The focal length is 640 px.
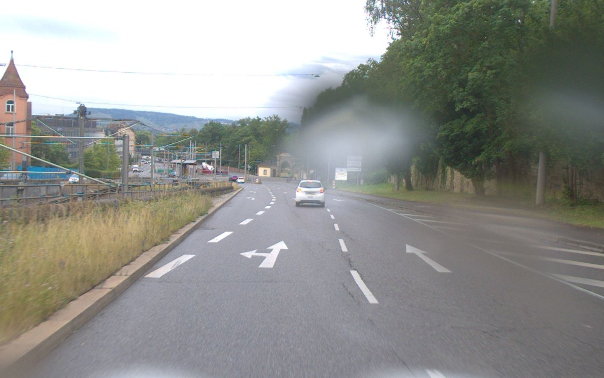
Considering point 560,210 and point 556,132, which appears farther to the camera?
point 560,210

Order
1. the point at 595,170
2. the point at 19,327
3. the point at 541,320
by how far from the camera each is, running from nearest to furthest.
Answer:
1. the point at 19,327
2. the point at 541,320
3. the point at 595,170

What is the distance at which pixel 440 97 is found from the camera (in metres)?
37.3

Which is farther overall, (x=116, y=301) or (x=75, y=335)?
(x=116, y=301)

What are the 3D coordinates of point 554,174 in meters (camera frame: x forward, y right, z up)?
(33.83, 13.19, 0.74)

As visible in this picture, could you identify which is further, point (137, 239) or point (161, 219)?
point (161, 219)

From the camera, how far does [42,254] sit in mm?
7565

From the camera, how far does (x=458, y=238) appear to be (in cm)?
1818

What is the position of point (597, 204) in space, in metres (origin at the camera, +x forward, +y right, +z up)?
(28.27, 12.87, -0.62)

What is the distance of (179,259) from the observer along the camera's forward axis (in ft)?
40.9

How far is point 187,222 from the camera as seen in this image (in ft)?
63.0

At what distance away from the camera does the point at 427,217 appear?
29.0 metres

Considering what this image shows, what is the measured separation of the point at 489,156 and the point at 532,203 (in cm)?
382

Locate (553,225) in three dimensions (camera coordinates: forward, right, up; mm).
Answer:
(21497, 8351, -1153)

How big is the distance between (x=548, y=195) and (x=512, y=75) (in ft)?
25.9

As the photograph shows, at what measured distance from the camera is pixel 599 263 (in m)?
12.9

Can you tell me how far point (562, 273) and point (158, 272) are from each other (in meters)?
6.97

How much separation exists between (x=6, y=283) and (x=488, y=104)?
30.9 metres

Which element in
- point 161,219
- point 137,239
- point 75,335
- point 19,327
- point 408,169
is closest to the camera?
point 19,327

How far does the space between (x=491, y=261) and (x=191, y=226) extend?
959 centimetres

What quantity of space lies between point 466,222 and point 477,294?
16.1 m

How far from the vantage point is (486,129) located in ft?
107

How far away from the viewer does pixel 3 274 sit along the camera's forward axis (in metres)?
7.12
